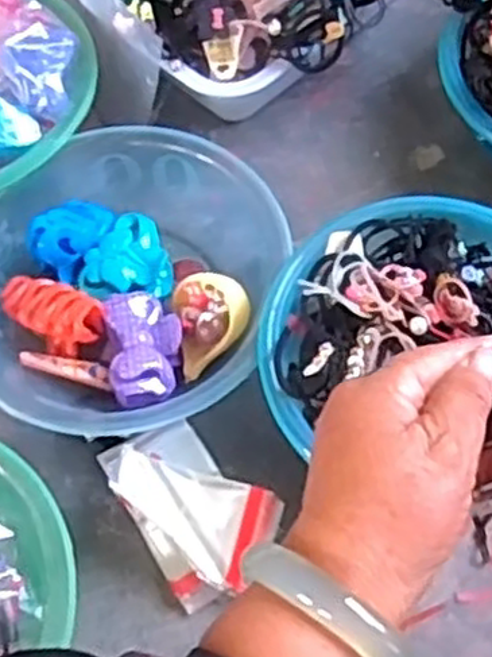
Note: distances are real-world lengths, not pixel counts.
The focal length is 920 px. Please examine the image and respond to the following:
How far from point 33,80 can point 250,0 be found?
17.6cm

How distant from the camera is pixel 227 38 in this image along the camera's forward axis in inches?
27.88

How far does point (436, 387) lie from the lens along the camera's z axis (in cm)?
34.3

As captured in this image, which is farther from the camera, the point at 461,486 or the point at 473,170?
the point at 473,170

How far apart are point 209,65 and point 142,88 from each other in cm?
5.7

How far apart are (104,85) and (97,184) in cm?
9.0

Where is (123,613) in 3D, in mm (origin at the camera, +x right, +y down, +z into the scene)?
(-78, 183, 621)

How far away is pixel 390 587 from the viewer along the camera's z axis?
30.3 cm

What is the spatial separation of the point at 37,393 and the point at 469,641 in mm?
408

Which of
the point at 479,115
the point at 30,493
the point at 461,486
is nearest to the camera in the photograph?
the point at 461,486

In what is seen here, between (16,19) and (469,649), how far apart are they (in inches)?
24.58

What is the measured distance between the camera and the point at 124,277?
2.255 ft

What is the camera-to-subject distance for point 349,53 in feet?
2.705

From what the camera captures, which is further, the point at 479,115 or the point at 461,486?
the point at 479,115

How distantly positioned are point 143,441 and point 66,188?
221mm

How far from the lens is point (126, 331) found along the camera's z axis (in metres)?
0.665

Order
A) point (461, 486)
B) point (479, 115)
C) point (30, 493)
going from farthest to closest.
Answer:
point (479, 115), point (30, 493), point (461, 486)

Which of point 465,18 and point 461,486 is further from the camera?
point 465,18

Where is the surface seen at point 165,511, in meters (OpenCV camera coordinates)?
(-0.051, 0.117, 0.611)

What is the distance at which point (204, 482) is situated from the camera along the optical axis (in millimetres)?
634

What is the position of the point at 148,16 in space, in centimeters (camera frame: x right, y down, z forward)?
(-7.7, -24.8, 72.2)

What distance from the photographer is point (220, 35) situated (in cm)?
70.6

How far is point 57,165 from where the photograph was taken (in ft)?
2.393
